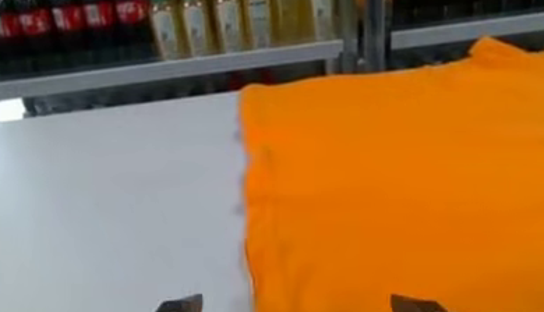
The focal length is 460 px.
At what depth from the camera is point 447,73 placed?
57.4cm

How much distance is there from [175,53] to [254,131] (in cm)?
68.9

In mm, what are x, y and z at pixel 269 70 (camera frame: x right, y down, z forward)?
(-6, -237, 1311)

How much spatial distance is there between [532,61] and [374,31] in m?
0.455

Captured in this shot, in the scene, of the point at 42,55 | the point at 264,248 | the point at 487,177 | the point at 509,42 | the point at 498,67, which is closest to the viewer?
the point at 264,248

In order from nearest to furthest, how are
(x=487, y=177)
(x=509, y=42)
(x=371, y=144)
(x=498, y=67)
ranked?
(x=487, y=177) → (x=371, y=144) → (x=498, y=67) → (x=509, y=42)

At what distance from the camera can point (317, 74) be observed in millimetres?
1358

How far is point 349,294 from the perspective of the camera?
25.3cm

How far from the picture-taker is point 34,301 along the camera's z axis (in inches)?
10.80

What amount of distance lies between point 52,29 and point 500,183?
1010 mm

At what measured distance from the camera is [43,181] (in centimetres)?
41.9

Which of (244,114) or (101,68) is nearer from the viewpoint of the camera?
(244,114)

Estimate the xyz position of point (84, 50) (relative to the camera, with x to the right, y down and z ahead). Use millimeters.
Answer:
(-433, -241, 1077)

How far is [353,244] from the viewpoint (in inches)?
11.48

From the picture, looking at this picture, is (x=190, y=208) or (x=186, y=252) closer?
(x=186, y=252)

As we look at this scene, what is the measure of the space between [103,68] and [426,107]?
819 millimetres

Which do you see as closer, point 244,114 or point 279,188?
point 279,188

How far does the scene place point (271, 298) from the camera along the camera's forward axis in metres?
0.254

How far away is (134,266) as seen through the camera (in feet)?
0.971

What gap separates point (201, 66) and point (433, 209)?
850 mm

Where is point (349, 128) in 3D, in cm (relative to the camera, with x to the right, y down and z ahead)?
(7.6, -2.6, 45.4)

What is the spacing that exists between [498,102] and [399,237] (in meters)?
0.264

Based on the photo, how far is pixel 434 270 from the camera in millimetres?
264
